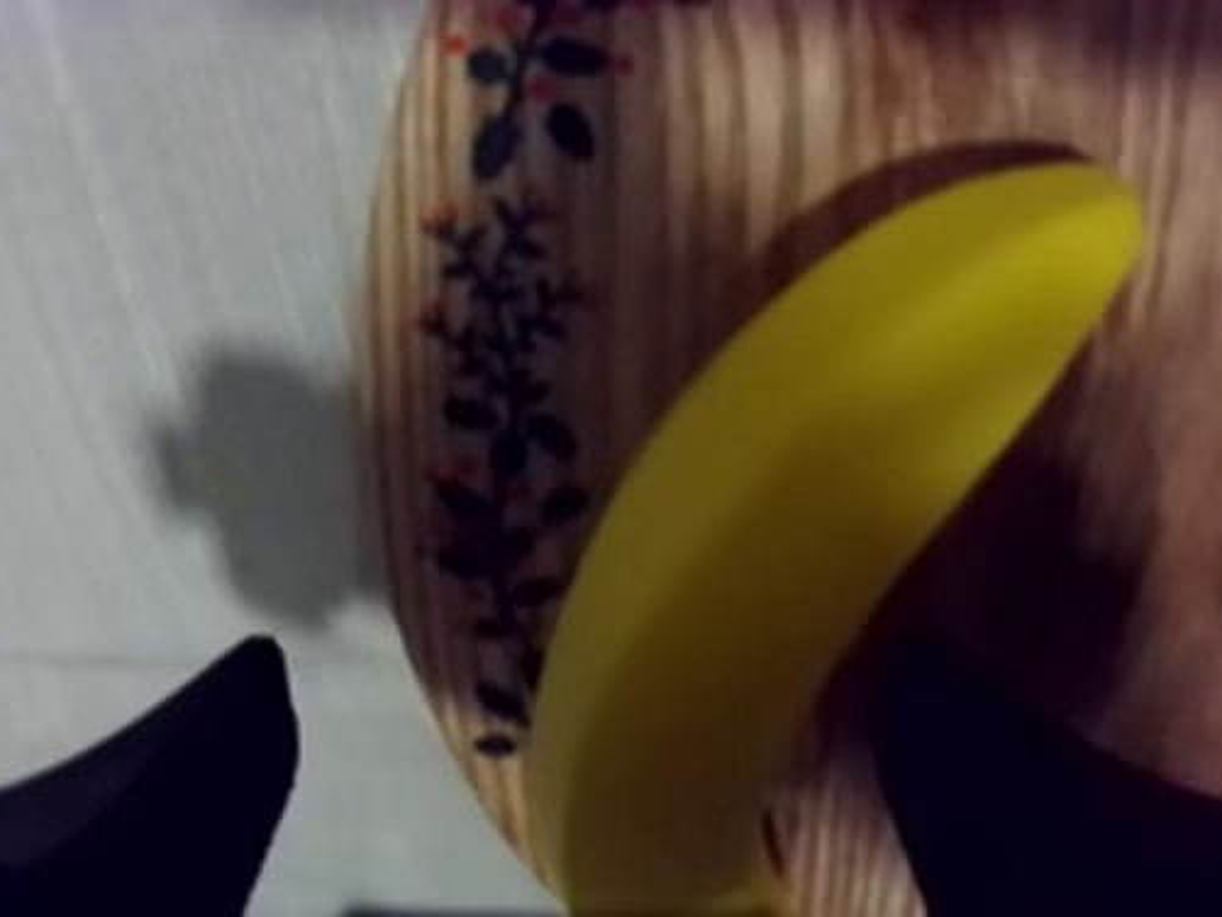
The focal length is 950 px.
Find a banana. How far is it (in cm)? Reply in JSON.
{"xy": [825, 445], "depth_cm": 9.4}
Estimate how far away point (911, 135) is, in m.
0.11
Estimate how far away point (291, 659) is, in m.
0.18
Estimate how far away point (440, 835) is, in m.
0.19
